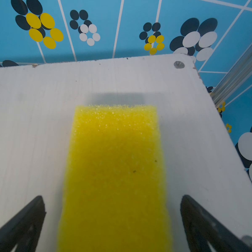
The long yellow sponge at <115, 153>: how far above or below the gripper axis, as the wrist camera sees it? 0.024 m up
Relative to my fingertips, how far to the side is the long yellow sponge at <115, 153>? 0.004 m to the right
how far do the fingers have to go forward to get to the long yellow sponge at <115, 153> 0.018 m
